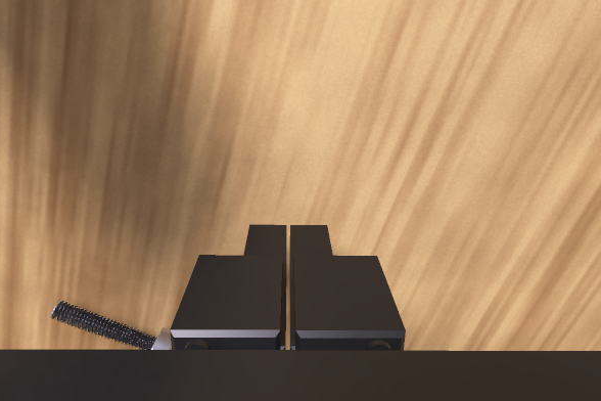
[INFO] the bolt near (109, 327) sideways correction: 7.3cm left
[INFO] the bolt near (109, 327) z-depth: 16.6cm
[INFO] offset from gripper axis to point (464, 222): 6.6cm right and 0.1cm up
[INFO] hand-frame displacement to point (500, 174): 7.6cm right, 2.1cm up and 1.2cm forward
[INFO] point (520, 304) separation from fingertips: 10.2cm
[INFO] distance from camera to point (464, 222): 15.3cm
[INFO] gripper-frame up/down to the bolt near (109, 327): 4.6cm down
